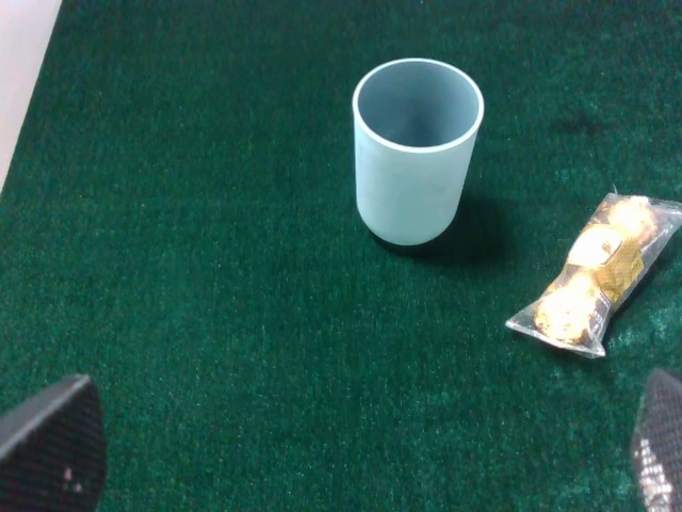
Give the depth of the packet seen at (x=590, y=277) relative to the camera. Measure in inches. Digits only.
15.0
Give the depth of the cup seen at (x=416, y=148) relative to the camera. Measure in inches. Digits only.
13.4
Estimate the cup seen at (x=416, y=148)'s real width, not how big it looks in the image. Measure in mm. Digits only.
69
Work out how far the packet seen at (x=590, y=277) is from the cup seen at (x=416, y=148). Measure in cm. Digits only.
13.4
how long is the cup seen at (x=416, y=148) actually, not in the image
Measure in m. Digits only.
0.114
